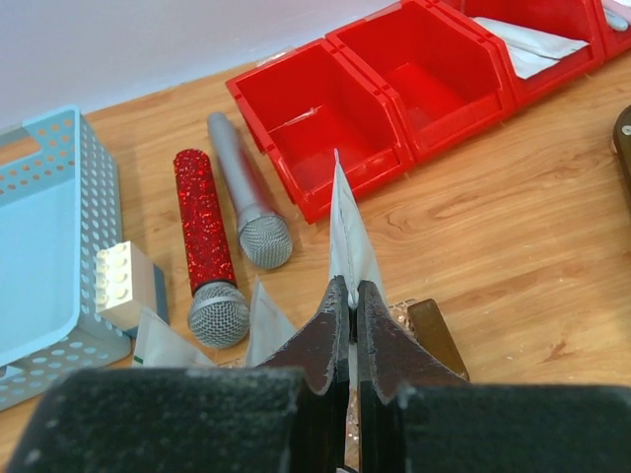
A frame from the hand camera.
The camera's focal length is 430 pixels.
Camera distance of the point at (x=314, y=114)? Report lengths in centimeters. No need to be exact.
51
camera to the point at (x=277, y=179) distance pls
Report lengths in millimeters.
474
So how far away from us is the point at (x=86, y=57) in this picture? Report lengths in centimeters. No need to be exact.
60
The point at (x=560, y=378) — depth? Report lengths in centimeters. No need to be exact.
29
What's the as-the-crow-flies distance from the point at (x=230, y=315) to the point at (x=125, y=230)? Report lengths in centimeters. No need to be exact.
21
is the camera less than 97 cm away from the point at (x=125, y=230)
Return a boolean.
True
